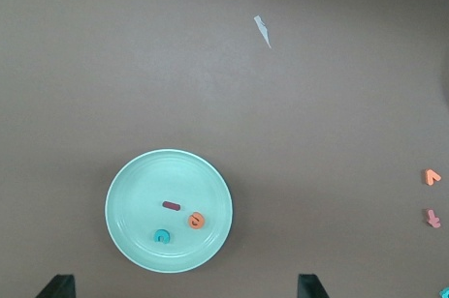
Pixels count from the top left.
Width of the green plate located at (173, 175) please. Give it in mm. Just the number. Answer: 199
